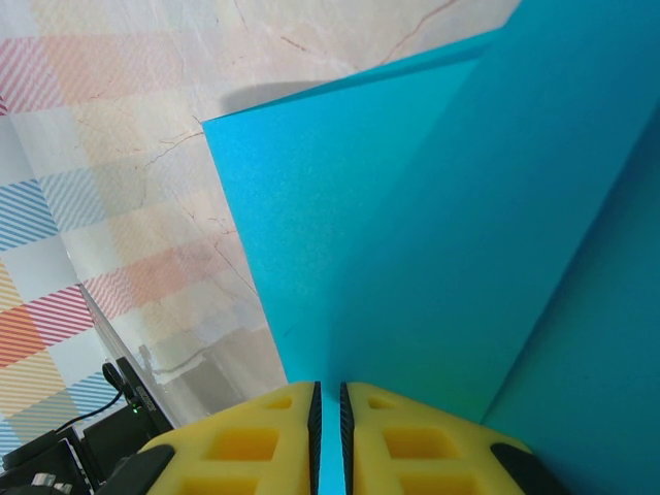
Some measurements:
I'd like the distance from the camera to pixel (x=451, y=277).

I'd say 2.4 inches.

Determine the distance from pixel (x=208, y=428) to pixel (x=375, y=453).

I'd say 1.1 inches.

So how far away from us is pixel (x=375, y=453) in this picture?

Roughly 2.4 inches.

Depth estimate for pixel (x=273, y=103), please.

That's 3.1 inches.

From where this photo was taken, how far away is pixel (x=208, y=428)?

I'd estimate 2.7 inches.

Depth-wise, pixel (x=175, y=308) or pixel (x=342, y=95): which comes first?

Pixel (x=342, y=95), by the look of it.

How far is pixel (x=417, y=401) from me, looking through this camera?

Depth: 3.0 inches.

